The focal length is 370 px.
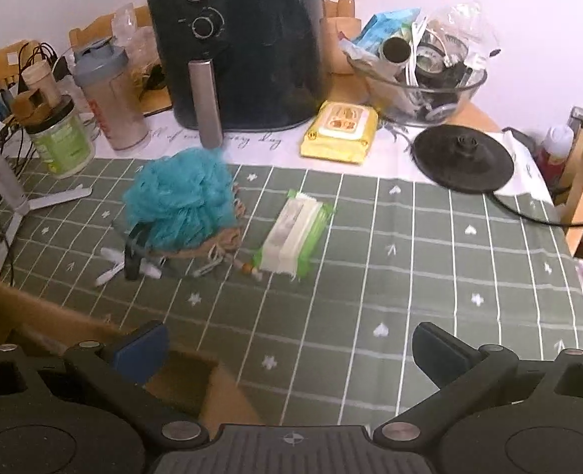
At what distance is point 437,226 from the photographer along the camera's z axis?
1.388 ft

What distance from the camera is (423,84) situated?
1.535 feet

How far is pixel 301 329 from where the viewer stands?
1.163 ft

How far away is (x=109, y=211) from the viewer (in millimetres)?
496

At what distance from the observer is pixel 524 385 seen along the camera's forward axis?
2.83 inches

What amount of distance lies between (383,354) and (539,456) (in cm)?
30.0

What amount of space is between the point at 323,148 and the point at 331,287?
0.684ft

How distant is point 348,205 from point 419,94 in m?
0.198

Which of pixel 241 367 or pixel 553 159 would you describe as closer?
pixel 241 367

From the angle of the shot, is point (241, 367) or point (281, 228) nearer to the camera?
point (241, 367)

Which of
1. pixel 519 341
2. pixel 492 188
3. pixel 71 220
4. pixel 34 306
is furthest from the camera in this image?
pixel 71 220

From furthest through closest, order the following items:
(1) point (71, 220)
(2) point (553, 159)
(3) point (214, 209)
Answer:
1. (2) point (553, 159)
2. (1) point (71, 220)
3. (3) point (214, 209)

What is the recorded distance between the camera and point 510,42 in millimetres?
629

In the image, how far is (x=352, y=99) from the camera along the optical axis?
62.5 centimetres

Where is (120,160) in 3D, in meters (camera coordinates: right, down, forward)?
(-0.290, -0.129, 0.578)

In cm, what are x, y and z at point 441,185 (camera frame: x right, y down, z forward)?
(20.0, -6.8, 46.8)

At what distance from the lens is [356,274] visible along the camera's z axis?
15.33 inches

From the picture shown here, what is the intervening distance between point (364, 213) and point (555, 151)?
1.755 feet

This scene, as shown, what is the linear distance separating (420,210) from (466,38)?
0.331 m

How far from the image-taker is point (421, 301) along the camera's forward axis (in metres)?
0.360

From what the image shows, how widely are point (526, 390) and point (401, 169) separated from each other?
1.491 ft

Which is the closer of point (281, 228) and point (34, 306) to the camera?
point (34, 306)

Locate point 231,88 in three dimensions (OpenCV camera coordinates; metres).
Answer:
(-0.087, -0.215, 0.508)
